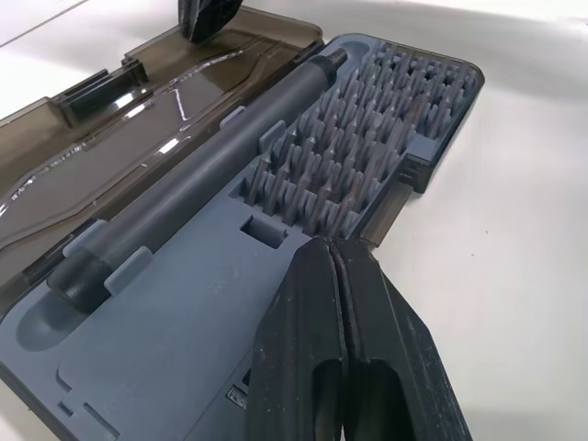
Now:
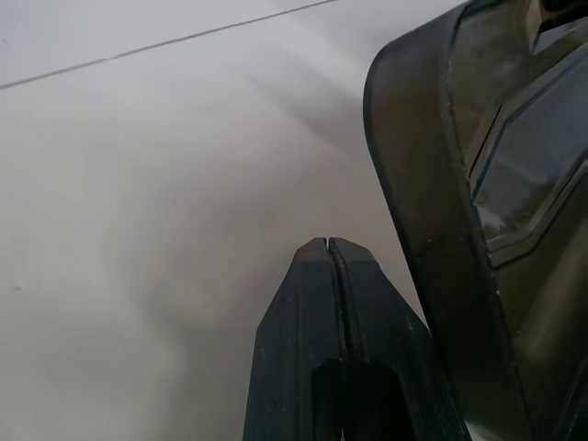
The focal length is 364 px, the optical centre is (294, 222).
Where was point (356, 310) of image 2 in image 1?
on the gripper
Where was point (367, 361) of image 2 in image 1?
on the gripper
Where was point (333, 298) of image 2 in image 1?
on the gripper
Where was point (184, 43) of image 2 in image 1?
out of view
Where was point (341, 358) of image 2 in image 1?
on the gripper
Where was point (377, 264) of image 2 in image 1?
on the gripper
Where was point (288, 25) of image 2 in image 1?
out of view
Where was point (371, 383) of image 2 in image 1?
on the gripper
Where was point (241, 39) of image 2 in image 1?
out of view
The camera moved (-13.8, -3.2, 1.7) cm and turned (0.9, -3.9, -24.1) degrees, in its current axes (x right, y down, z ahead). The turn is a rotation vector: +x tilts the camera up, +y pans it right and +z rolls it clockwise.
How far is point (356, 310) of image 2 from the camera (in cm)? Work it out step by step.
Match in image 1: it moves with the camera, so can't triangulate
Estimated depth ≈ 6.5 cm
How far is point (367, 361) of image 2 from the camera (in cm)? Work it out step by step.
Match in image 1: it moves with the camera, so can't triangulate
Estimated depth ≈ 5.9 cm
